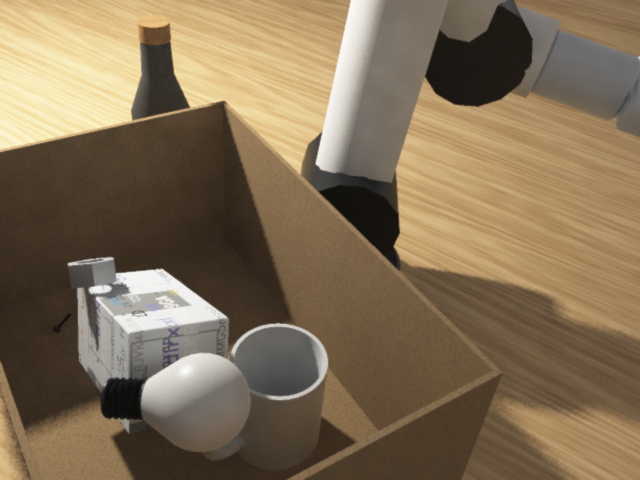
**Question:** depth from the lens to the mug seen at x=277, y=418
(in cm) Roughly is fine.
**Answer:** 49 cm

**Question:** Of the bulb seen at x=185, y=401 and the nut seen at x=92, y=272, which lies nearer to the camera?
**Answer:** the bulb

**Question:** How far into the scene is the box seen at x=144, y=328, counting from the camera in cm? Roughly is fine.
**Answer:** 43 cm

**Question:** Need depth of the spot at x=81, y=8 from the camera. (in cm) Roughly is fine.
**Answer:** 122 cm

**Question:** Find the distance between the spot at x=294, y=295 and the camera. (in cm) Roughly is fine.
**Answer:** 63 cm

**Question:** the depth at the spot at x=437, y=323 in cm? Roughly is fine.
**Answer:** 44 cm

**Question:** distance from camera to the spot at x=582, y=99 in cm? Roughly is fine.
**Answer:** 60 cm

